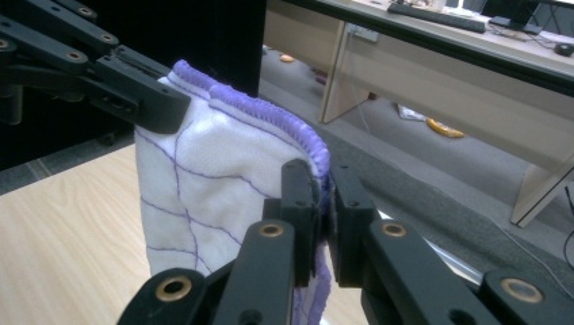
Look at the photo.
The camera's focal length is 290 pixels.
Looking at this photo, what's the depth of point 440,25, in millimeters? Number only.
1258

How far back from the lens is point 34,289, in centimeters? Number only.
36.2

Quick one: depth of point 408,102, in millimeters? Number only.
1520

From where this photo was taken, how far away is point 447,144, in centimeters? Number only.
190.0

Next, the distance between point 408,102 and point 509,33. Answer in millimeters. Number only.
560

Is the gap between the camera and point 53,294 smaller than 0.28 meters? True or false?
false

